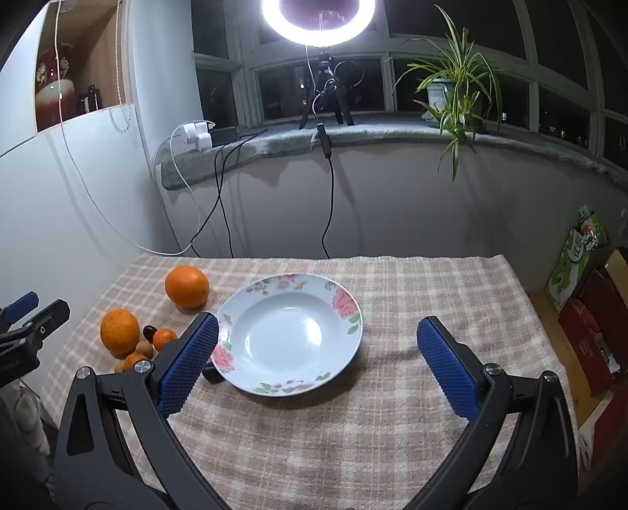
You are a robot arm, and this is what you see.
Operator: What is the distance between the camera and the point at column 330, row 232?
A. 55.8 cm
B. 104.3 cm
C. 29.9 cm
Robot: A
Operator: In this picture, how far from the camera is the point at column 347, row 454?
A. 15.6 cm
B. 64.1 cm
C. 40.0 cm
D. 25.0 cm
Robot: A
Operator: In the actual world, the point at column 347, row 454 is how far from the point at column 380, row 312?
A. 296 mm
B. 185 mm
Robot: B
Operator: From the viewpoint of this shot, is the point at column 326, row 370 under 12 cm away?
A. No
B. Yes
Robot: A
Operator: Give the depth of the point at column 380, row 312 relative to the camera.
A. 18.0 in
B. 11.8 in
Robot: B
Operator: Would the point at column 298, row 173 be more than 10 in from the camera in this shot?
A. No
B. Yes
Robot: B
